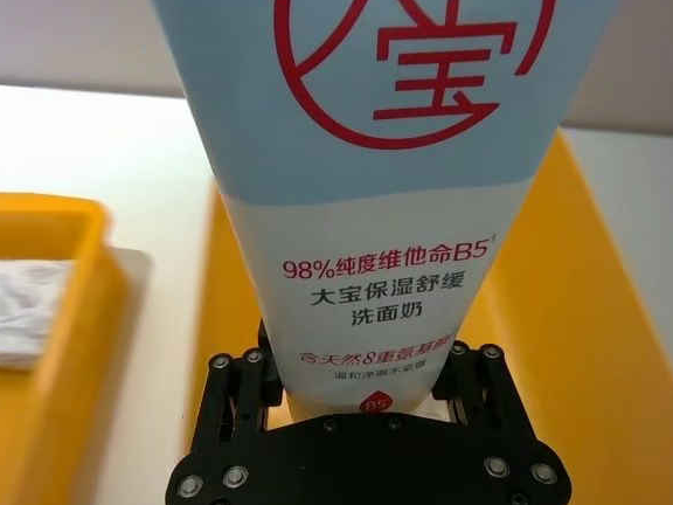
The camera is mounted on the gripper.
[INFO] point x=561, y=209 distance from viewpoint: 28.1 cm
[INFO] point x=105, y=112 / the tall pale-blue squeeze tube near x=394, y=168 distance: 42.1 cm
[INFO] camera range to point x=643, y=73: 38.5 cm
